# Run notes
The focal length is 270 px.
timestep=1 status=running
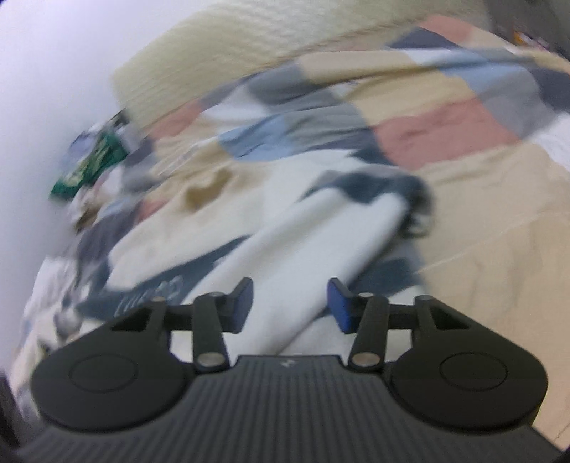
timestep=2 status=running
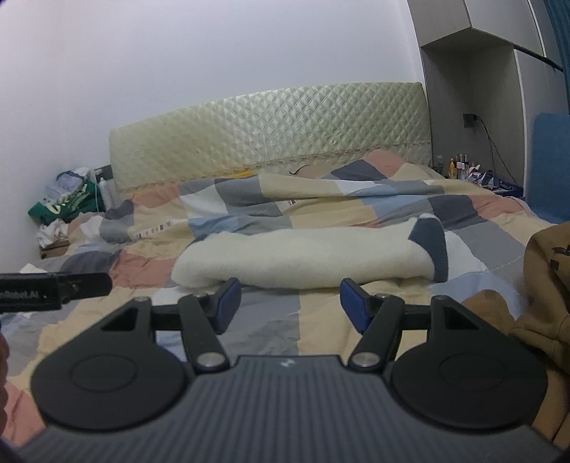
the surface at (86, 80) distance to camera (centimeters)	111.4
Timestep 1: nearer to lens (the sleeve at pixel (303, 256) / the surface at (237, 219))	sleeve at pixel (303, 256)
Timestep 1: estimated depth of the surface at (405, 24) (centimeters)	76.0
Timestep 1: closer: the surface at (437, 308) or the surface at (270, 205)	surface at (437, 308)
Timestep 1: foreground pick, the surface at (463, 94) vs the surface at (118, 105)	surface at (463, 94)
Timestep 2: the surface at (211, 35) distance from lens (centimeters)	115.6
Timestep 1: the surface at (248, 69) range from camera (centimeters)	93.5
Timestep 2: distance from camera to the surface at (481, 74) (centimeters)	109.2
